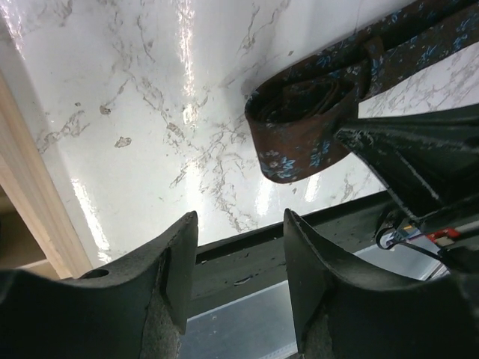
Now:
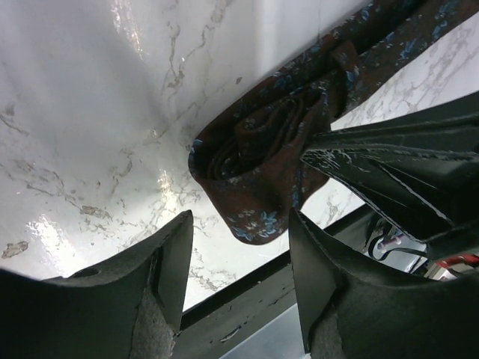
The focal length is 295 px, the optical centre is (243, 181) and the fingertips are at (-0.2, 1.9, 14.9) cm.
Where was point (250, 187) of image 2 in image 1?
[279, 134]
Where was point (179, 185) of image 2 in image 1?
[233, 125]
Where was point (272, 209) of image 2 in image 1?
[291, 157]
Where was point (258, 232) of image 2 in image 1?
[277, 172]
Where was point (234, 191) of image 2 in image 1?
[268, 132]
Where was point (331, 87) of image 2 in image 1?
[361, 72]
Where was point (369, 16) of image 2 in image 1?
[397, 20]
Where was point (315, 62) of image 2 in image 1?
[350, 49]
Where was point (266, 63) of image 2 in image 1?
[313, 43]
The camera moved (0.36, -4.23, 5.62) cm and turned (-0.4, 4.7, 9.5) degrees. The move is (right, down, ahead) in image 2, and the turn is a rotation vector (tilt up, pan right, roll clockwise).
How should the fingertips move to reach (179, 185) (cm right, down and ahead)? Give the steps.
Same point in image 1: (233, 125)
Lens distortion: small
With the camera's turn undone = (233, 125) rotated by (0.4, -4.7, -9.5) degrees = (199, 127)
Parallax in y = 127 - 185 = -58 px
Pixels from centre = 127 - 181 = -54 px
Depth = (focal length * move down - pixels from centre * move ahead) / parallax = (295 * (-4.23) - (-54) * 5.62) / (-58) = (-1247.85 - (-303.48)) / (-58) = -944.37 / (-58) = 16.3 cm
Right of the camera = (x - centre x) * depth / focal length = (179 - 243) * 16.3 / 295 = -3.5 cm
Down from the camera = (y - centre y) * depth / focal length = (185 - 181) * 16.3 / 295 = 0.2 cm
From the fingertips = (right, down, depth) - fingertips = (-3.5, 0.2, 16.3) - (-0.2, 1.9, 14.9) = (-3.3, -1.7, 1.4) cm
Between the fingers? no
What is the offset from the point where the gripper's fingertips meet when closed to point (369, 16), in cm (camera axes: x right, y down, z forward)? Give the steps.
Same point in image 1: (397, 20)
Lens distortion: small
With the camera's turn undone = (397, 20) rotated by (0.4, -4.7, -9.5) degrees = (341, 2)
Parallax in x = 341 - 369 = -28 px
Pixels from centre = 341 - 243 = 98 px
Depth = (focal length * move right - pixels from centre * move ahead) / parallax = (295 * 0.36 - 98 * 5.62) / (-28) = (106.2 - 550.76) / (-28) = -444.56 / (-28) = 15.9 cm
Right of the camera: about 6.9 cm
Down from the camera: about -9.0 cm
From the fingertips = (right, down, depth) - fingertips = (6.9, -9.0, 15.9) - (-0.2, 1.9, 14.9) = (7.1, -10.9, 1.0) cm
Between the fingers? no
